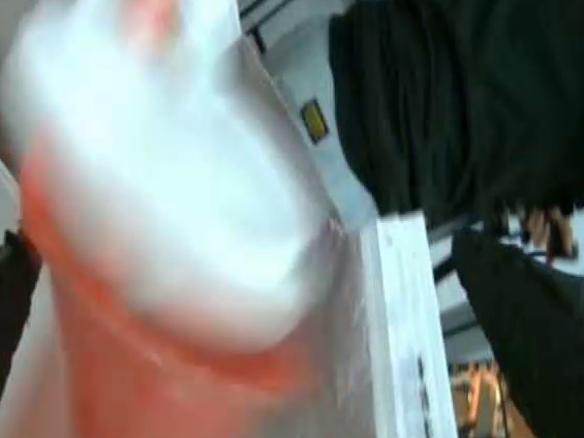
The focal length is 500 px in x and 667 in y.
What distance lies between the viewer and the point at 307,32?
89.5 cm

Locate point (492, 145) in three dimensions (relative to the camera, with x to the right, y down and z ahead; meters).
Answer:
(0.320, -0.090, 0.883)

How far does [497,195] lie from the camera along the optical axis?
0.945 metres

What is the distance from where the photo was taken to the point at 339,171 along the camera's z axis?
90.4 centimetres

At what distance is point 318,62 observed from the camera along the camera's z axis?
869mm

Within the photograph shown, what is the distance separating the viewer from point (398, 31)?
2.767 ft

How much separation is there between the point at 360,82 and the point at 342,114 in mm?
47

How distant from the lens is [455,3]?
2.679 ft

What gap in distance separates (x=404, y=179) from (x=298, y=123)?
19.5 centimetres

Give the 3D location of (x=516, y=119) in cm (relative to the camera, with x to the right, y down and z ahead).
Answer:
(34.8, -11.7, 86.3)

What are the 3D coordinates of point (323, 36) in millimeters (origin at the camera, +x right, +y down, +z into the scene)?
(48, -232, 882)

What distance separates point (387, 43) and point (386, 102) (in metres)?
0.070

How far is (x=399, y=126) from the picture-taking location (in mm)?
863

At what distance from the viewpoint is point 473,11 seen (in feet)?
2.691

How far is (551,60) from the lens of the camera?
2.710 ft
